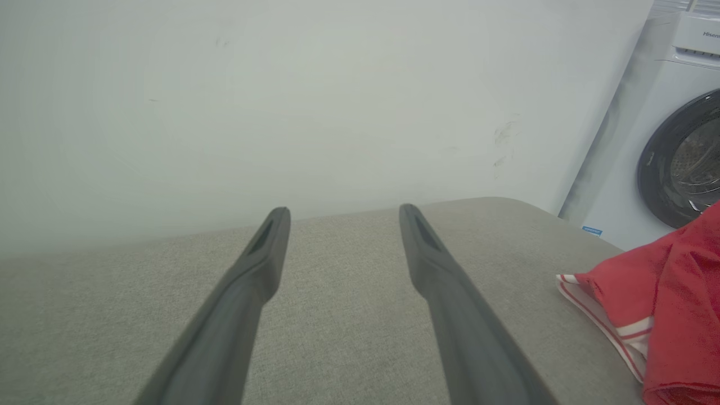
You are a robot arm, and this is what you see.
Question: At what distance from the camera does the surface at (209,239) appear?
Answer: Somewhere near 0.389 m.

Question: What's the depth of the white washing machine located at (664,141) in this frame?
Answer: The camera is 0.857 m from the white washing machine located at (664,141).

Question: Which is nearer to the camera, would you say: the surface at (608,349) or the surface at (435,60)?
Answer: The surface at (608,349) is closer to the camera.

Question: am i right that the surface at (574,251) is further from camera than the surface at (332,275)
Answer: yep

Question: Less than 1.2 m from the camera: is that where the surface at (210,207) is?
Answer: yep

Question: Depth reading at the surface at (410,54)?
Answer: Maybe 0.588 m.

